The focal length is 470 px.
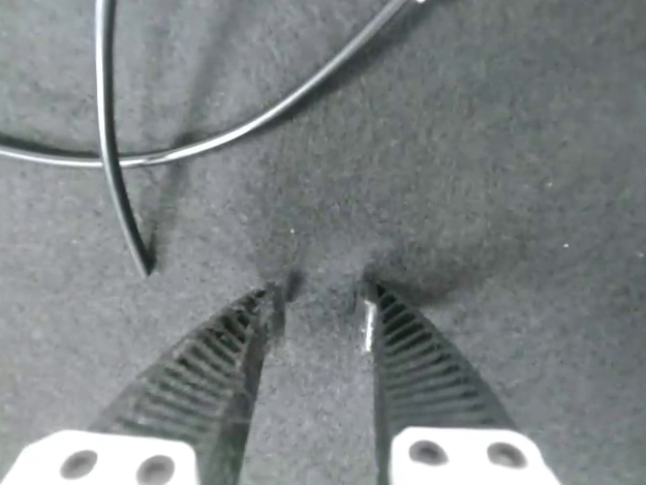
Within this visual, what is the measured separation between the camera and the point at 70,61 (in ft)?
0.36

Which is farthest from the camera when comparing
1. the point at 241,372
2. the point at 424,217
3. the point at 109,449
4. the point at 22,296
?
the point at 22,296

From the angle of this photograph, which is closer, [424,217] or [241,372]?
[241,372]

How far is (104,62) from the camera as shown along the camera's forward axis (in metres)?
0.09

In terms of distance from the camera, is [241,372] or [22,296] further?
[22,296]

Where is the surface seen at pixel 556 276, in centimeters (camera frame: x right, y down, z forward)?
(5.5, 0.8, 11.2)

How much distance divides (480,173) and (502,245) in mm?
18

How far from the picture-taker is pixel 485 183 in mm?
107

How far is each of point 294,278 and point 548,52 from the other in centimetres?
7.6

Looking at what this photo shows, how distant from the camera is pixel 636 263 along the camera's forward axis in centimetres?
10.9

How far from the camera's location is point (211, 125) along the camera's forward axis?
111mm

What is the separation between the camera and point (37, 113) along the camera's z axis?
0.12 metres

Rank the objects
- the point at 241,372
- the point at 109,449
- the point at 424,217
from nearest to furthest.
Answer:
the point at 109,449
the point at 241,372
the point at 424,217

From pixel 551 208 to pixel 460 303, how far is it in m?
0.03

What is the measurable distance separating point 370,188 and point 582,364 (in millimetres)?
68

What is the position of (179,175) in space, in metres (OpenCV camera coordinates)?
(-0.036, -0.017, 0.116)

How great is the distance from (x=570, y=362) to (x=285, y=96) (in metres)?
0.09

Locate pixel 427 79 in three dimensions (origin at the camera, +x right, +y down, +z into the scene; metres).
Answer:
(0.023, -0.035, 0.102)

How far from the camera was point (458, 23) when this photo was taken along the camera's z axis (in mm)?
98

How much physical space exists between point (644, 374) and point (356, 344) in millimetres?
71

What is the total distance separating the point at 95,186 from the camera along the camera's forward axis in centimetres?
12.0

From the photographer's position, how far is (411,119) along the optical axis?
0.10 m
